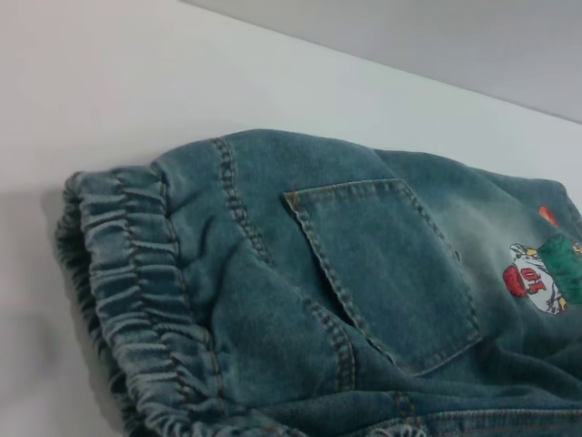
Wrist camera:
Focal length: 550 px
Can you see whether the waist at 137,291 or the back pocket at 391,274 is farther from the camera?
the back pocket
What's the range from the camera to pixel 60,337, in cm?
21.2 centimeters
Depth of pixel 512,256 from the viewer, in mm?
412 millimeters
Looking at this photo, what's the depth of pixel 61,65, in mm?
283 millimeters
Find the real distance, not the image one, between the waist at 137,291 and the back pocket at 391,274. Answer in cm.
16.0 centimeters
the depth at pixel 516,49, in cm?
52.5 centimeters
